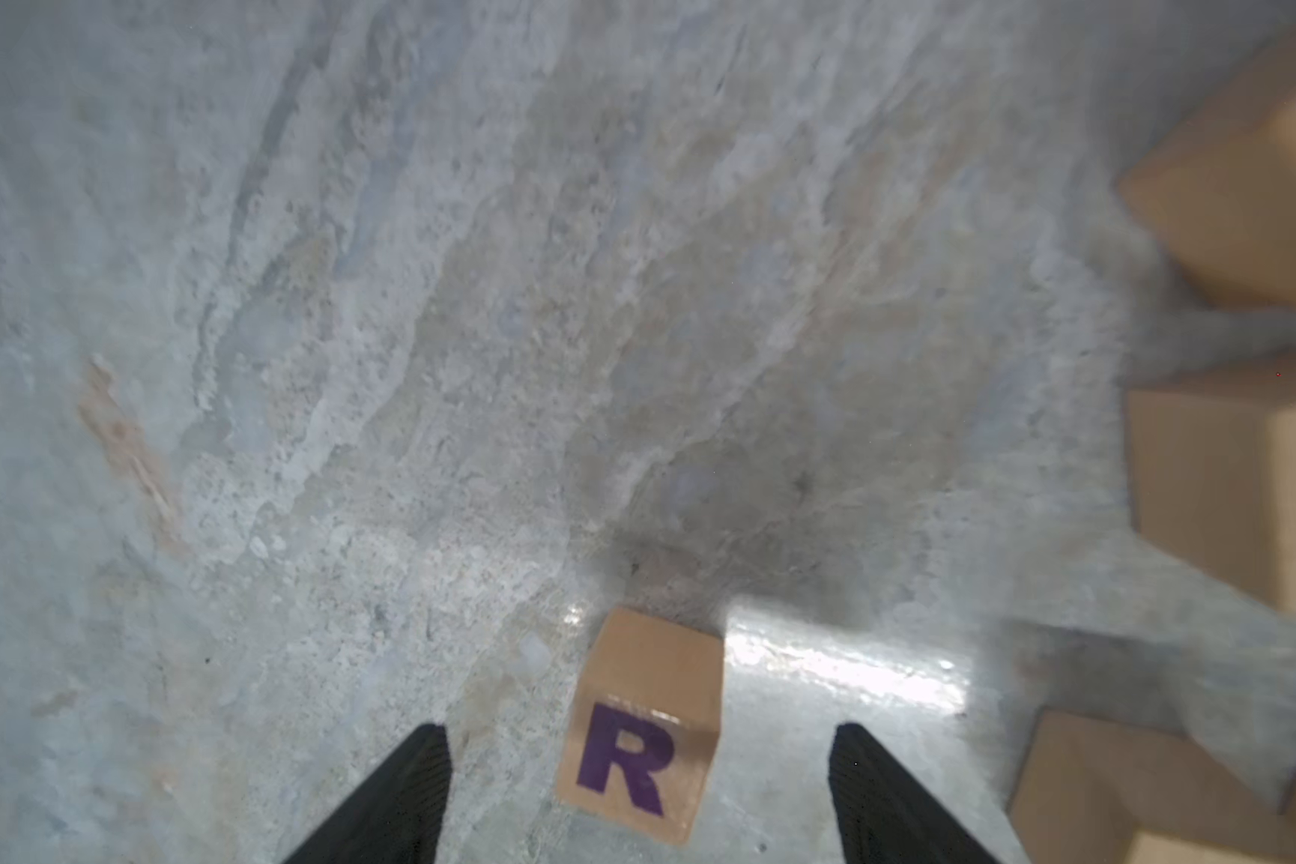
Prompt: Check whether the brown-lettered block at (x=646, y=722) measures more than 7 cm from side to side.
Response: no

